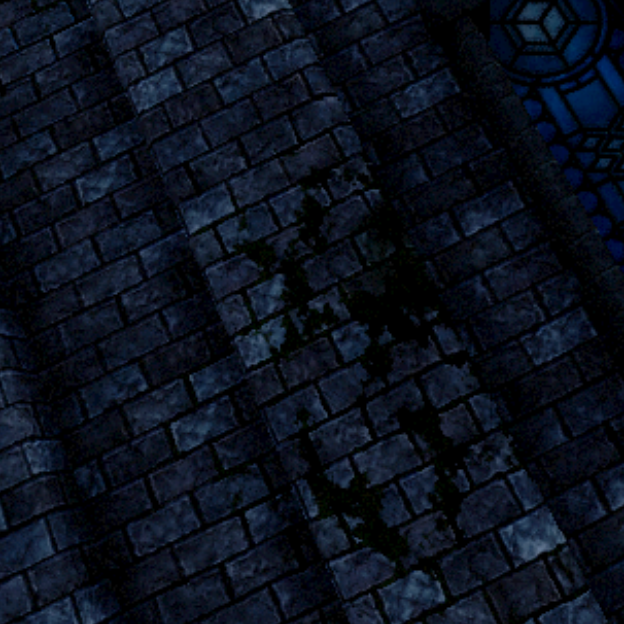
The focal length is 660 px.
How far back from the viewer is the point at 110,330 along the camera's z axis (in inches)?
145

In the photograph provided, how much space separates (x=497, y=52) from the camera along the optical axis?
3969mm

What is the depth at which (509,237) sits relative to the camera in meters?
3.30

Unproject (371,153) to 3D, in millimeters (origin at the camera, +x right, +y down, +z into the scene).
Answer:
(342, -866, 3549)

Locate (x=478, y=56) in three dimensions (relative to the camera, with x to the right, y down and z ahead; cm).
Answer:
(86, -130, 323)

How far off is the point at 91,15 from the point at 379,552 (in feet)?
11.4

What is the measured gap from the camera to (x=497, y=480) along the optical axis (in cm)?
284

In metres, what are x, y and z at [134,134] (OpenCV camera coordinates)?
(-0.98, -1.01, 3.88)

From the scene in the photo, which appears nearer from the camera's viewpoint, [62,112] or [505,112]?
[505,112]

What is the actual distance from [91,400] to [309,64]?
2.09 meters

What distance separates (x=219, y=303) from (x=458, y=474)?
4.57ft

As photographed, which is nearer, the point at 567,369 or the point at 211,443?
the point at 567,369

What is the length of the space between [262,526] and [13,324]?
171 cm

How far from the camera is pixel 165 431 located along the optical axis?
3.51 metres

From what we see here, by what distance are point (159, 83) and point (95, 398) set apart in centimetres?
169

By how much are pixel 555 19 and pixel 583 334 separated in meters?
2.11

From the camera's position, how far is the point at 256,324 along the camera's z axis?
3.21m

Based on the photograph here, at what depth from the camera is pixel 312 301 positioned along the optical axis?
10.4ft

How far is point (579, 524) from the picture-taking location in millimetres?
2988

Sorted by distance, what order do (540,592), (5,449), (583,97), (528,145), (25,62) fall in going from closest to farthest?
1. (540,592)
2. (528,145)
3. (5,449)
4. (583,97)
5. (25,62)

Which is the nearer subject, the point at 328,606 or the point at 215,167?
the point at 328,606

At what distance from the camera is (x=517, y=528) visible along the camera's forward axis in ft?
9.13

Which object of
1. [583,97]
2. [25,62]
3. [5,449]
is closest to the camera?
[5,449]
